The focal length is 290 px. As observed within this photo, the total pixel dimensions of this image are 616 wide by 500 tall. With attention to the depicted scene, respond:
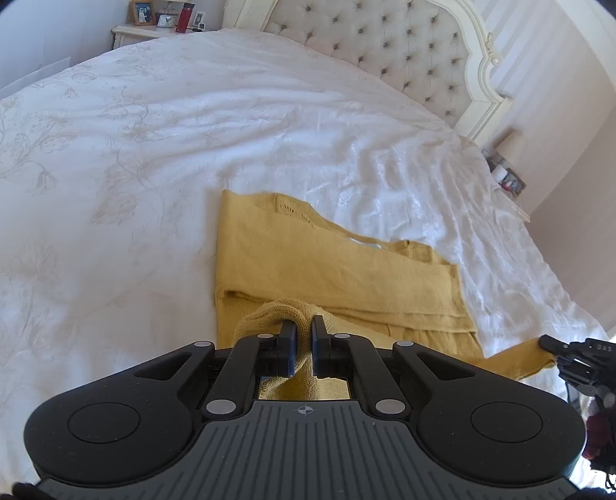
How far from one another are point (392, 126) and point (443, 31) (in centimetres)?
91.2

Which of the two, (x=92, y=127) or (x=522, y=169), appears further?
(x=522, y=169)

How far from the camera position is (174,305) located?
250 millimetres

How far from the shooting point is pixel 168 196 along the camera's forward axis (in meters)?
0.322

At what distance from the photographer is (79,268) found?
0.215 metres

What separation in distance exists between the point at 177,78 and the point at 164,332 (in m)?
0.577

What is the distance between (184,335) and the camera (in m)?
0.238

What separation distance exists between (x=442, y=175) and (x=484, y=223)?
8.67 inches

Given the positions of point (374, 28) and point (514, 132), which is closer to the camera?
point (374, 28)

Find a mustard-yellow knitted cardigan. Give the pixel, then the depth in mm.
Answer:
[327,269], 361 mm

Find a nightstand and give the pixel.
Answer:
(146, 30)

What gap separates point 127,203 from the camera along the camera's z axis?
285 mm

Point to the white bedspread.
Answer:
(153, 153)

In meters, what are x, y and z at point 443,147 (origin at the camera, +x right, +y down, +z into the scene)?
(0.597, -0.464, 1.053)

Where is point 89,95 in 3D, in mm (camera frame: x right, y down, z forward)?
(-398, -297, 348)

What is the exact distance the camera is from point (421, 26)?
1.072 metres

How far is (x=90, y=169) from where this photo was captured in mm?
280

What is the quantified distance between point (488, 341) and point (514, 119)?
1.741 meters

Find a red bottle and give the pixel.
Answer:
(184, 17)

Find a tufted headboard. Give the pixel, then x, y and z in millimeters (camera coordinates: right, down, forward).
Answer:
(385,46), at (445, -1153, 1205)

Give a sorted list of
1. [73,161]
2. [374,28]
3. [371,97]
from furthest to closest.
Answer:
[374,28]
[371,97]
[73,161]

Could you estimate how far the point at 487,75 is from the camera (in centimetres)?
117.0
